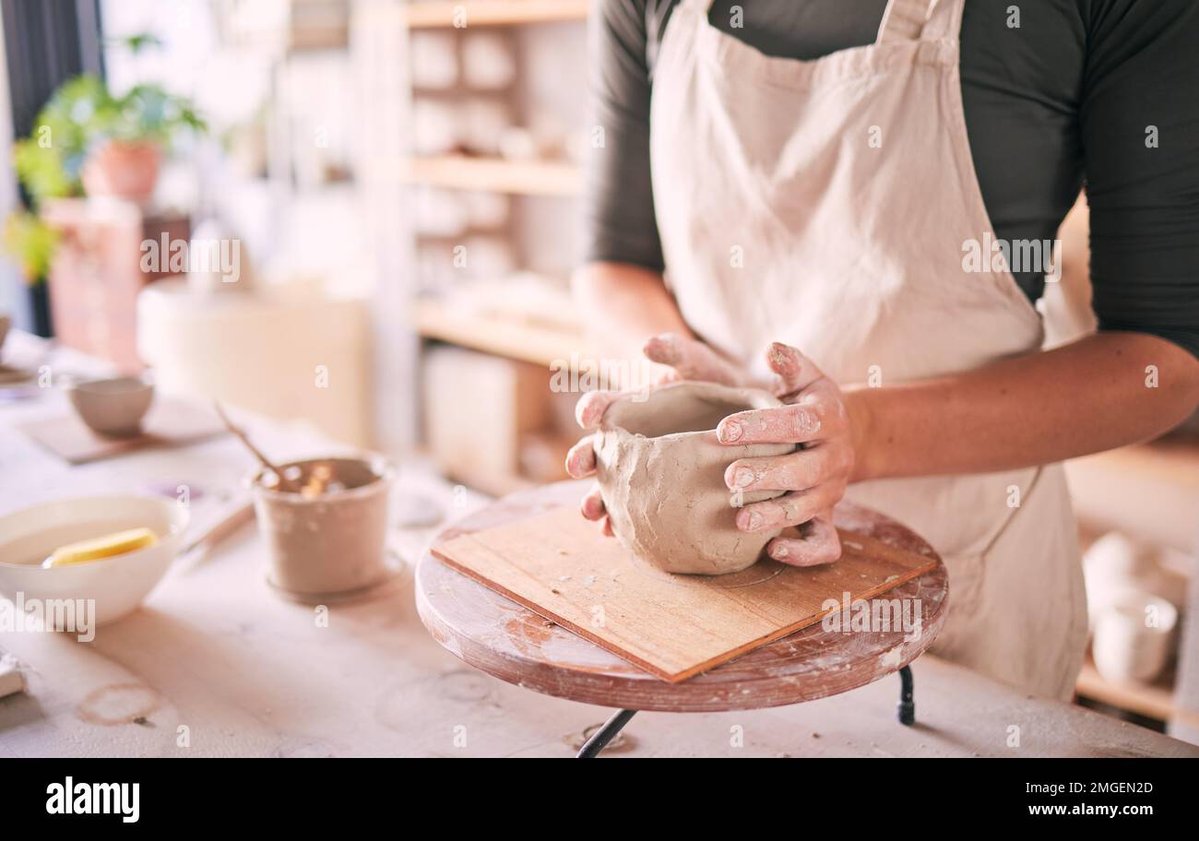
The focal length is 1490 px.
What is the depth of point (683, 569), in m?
0.767
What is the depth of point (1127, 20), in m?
0.840
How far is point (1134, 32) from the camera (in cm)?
84.0
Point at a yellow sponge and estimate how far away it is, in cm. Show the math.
Pixel: (103, 547)
Edge pixels: (51, 559), (156, 535)
Size in pixels = sqrt((156 - 51)**2 + (559 - 535)**2) = 108 px
Real size ~ 6.5 cm
Distance = focal length * real size / size in pixels = 1490 * 6.5 / 108 = 89.7 cm
